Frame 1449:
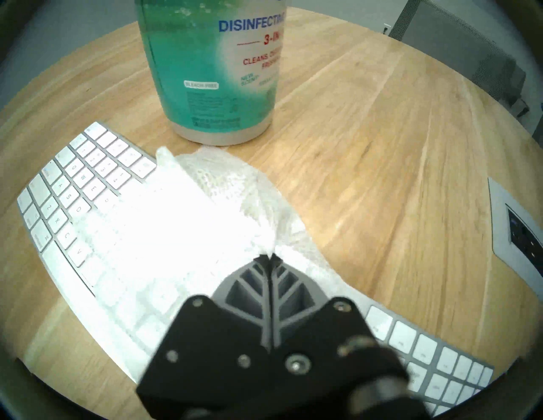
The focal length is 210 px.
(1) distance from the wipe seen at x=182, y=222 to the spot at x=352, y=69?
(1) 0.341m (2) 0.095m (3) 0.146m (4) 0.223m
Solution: 1
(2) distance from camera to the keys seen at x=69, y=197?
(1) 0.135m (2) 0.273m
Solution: 1
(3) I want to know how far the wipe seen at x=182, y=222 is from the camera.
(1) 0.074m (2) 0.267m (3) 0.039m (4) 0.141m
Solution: 4
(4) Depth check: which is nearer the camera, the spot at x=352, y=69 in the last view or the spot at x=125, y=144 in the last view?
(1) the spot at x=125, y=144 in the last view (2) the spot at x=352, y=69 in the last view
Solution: 1
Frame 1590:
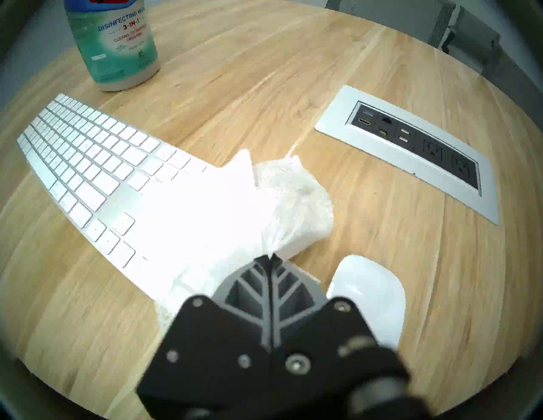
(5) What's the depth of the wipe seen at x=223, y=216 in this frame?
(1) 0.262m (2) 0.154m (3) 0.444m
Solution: 2
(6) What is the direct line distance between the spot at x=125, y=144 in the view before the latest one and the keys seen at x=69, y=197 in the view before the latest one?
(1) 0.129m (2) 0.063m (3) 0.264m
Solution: 2
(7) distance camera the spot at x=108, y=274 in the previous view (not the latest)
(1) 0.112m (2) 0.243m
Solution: 1
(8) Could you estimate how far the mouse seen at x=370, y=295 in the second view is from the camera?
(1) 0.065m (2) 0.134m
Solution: 2
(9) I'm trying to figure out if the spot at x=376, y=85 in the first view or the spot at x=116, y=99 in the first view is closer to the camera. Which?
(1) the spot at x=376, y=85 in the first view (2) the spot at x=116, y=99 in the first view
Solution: 2
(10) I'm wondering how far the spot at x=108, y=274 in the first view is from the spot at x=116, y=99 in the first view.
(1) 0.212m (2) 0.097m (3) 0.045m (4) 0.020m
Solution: 1
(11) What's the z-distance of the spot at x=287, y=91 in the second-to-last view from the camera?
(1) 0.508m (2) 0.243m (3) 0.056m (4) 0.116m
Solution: 2
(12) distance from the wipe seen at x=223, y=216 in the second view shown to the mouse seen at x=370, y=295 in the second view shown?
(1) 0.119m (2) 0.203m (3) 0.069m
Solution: 1
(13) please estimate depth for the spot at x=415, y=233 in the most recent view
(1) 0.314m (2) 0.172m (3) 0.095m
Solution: 2
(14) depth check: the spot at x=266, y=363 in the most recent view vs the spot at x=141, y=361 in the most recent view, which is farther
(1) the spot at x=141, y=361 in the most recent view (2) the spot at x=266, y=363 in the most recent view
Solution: 1
